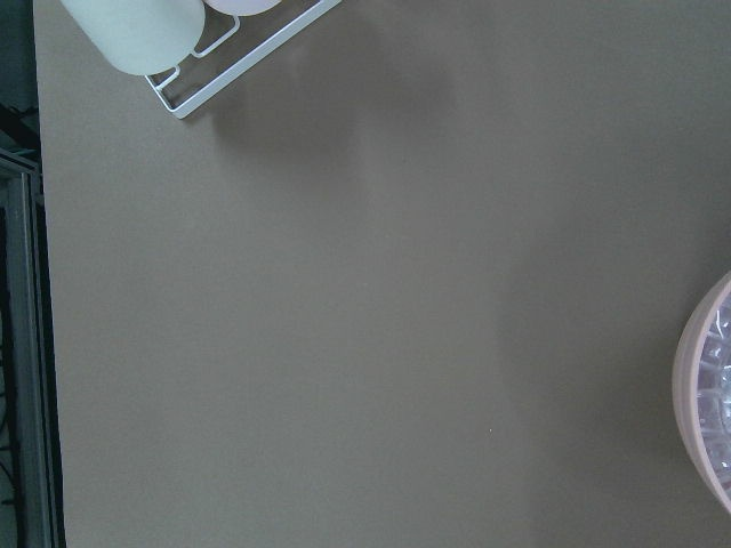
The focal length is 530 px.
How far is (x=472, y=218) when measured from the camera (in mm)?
395

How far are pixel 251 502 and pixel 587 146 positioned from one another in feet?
1.185

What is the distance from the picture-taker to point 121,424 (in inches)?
16.26

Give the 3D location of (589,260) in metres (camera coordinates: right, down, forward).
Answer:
(0.160, -0.012, 0.381)

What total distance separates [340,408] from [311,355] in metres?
0.045

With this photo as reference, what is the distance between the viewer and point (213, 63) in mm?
434

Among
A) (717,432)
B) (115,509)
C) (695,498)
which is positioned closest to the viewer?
(717,432)

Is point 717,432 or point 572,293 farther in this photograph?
point 572,293

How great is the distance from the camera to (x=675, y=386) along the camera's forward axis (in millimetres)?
316

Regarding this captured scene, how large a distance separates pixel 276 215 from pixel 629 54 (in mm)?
291

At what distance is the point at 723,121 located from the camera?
1.243 feet

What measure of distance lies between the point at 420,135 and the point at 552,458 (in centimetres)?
25.4

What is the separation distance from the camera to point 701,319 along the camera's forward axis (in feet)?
0.969

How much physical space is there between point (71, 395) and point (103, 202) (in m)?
0.157

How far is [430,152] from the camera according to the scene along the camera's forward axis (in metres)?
0.405

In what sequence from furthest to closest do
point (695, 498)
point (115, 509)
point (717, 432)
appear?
point (115, 509) → point (695, 498) → point (717, 432)

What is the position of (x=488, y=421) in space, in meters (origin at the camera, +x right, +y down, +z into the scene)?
(0.087, 0.103, 0.378)

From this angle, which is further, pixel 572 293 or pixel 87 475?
pixel 87 475

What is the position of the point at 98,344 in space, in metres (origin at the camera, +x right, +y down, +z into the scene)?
(-0.213, 0.053, 0.422)

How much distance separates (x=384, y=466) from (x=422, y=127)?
0.255 metres

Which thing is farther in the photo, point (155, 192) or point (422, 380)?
point (155, 192)

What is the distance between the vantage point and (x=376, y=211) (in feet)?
1.329

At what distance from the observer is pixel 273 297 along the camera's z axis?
408mm
